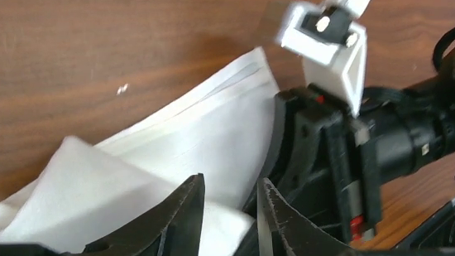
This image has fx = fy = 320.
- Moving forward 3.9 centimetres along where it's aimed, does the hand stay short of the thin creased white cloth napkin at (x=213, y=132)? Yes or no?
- Yes
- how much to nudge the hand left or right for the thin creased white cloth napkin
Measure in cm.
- Left: 1.6 centimetres
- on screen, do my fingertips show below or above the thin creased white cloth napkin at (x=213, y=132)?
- Below
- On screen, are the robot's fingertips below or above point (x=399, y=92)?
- Below
